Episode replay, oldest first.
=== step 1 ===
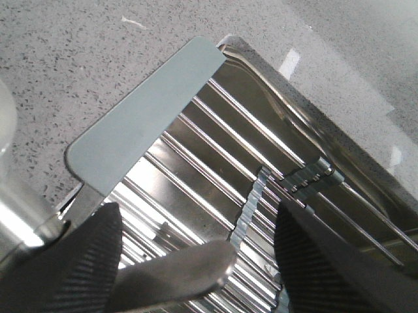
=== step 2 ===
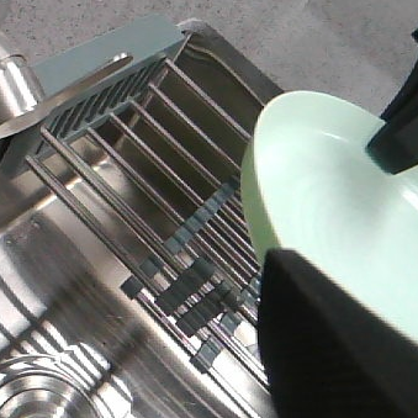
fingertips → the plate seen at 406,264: 25 cm
